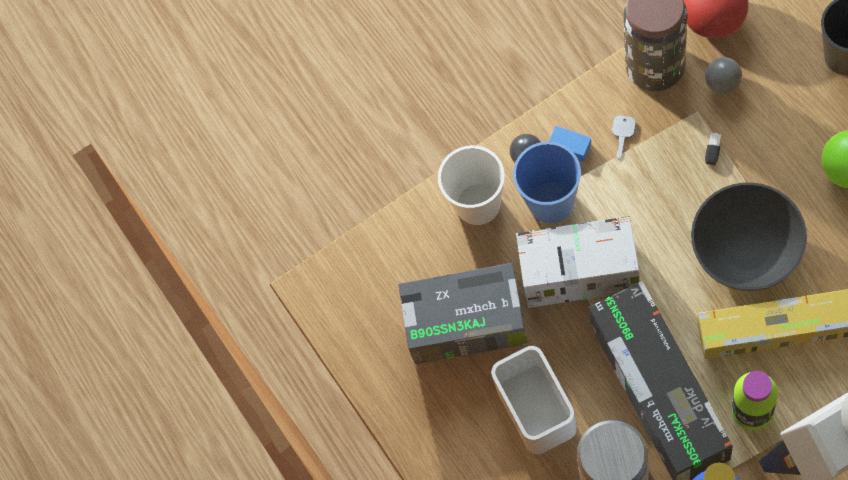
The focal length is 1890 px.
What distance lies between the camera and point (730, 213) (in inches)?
83.99

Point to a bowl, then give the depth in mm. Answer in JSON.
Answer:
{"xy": [748, 236], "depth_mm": 2131}

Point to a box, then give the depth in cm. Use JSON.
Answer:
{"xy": [659, 383], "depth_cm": 202.0}

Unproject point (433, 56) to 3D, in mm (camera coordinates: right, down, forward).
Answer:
(15, -285, 2931)

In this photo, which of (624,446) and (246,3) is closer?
(624,446)

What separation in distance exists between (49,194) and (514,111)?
730 mm

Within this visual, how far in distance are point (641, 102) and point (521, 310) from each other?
29.2 centimetres

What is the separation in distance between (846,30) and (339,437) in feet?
3.215

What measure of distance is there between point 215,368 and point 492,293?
1.732 ft

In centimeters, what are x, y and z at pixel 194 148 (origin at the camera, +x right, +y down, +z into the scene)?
(-35.5, -14.2, 292.6)

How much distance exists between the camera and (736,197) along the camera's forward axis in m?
2.123

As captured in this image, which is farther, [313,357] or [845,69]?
[313,357]

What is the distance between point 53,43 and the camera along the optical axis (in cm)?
301.7

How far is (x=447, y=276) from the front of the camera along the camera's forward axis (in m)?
2.098

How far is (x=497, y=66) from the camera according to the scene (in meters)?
2.913

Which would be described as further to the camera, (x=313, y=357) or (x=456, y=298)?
(x=313, y=357)

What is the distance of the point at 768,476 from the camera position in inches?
80.45

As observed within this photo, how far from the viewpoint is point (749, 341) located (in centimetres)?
205.4

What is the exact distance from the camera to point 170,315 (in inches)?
111.68
